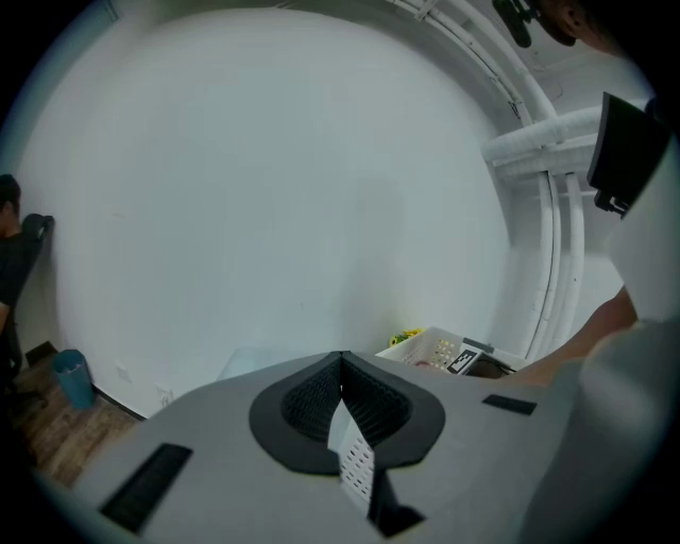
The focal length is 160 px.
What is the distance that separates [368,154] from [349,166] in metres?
0.087

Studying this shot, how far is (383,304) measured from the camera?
0.518 metres

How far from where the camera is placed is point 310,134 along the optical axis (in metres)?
0.390

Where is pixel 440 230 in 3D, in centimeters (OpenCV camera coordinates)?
(39.7, -16.7, 56.0)

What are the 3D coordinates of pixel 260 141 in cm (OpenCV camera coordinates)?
(-22.2, -37.0, 35.4)

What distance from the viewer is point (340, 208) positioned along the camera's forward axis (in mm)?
443

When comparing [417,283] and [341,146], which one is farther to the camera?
[417,283]

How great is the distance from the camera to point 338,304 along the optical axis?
47.3cm

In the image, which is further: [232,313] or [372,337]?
[372,337]

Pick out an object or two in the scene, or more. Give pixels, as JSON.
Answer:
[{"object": "basket", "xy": [437, 349]}]

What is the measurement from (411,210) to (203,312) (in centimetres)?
72.1

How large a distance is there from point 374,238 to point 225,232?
16.61 inches

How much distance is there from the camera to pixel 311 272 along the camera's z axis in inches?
17.39

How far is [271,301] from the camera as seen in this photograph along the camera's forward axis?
41.6 centimetres

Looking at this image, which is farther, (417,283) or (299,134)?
(417,283)

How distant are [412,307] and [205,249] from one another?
2.253ft

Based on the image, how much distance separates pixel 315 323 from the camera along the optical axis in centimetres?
45.7

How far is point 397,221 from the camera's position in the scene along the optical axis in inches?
19.67
